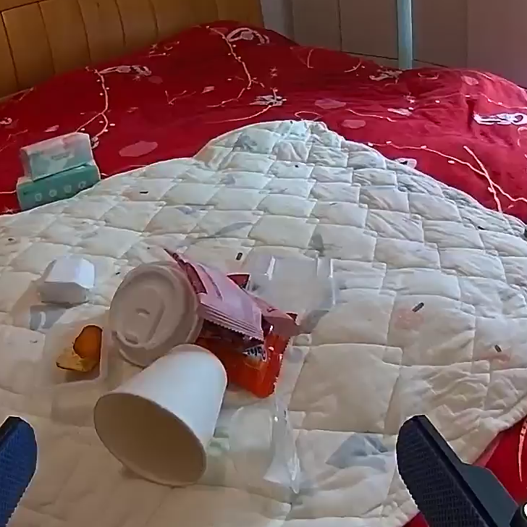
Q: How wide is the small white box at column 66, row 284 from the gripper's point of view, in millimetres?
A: Probably around 56 mm.
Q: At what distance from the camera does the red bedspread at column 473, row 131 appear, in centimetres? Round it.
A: Maybe 88 cm.
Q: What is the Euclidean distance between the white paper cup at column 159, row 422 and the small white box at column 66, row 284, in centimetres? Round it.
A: They're about 24 cm apart.
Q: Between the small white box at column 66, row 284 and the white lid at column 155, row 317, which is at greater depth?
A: The farther one is the small white box.
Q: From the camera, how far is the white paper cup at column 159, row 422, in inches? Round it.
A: That's 10 in.
